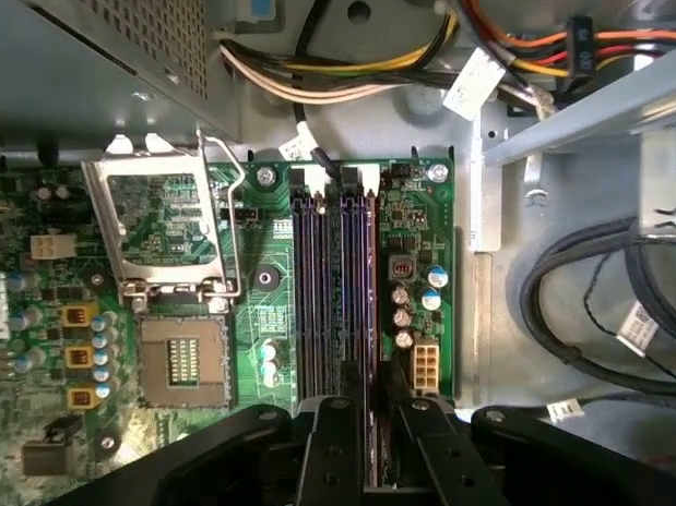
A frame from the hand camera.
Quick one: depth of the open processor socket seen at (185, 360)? 7.5 in
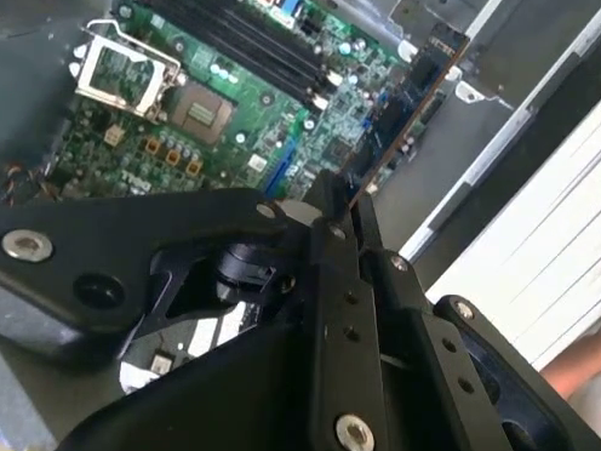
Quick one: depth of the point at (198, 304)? 4.1 in
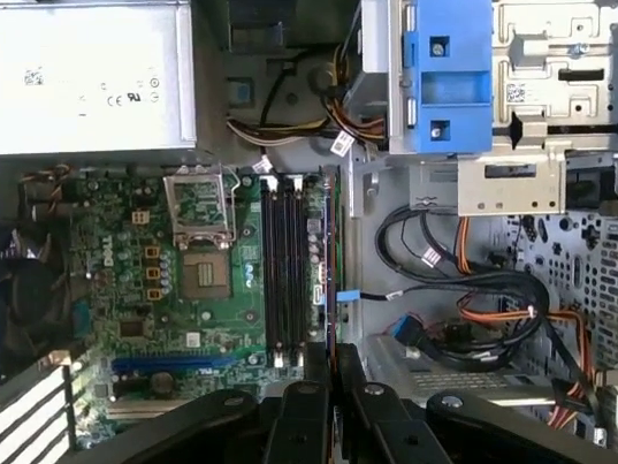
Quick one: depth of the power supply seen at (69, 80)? 9.5 in
